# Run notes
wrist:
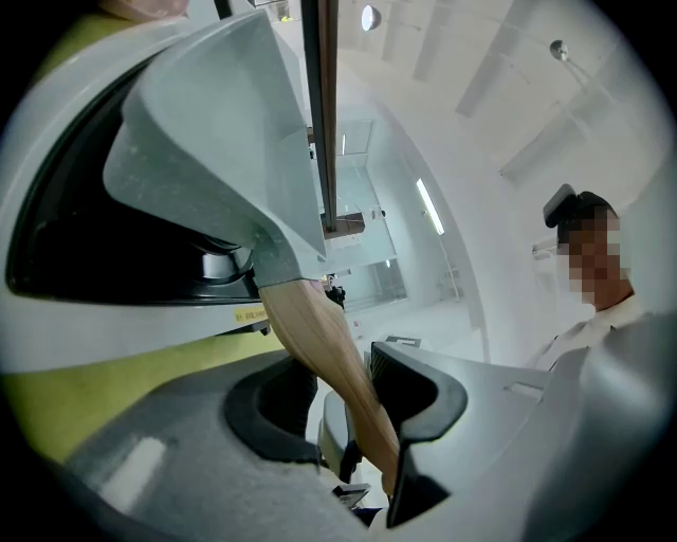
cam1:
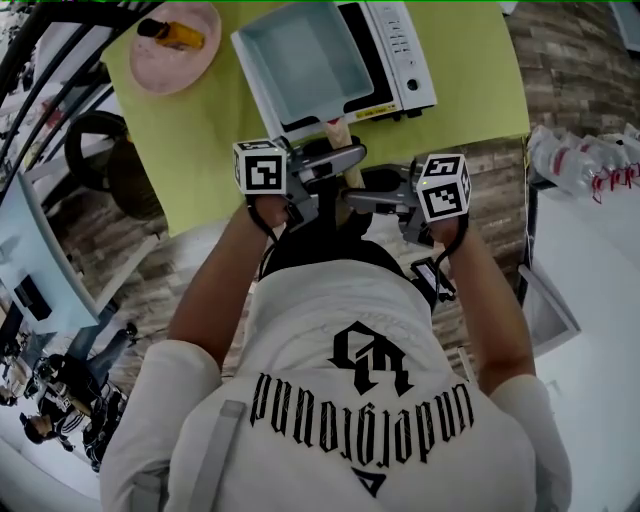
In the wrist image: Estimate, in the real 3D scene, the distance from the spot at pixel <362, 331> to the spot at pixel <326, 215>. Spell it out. One hundred seventy-seven centimetres.
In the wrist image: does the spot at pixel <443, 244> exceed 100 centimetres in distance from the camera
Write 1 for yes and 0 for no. 1
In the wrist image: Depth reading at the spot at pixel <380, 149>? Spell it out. Three hundred sixteen centimetres.
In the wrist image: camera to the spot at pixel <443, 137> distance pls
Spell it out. One hundred fifty-eight centimetres.
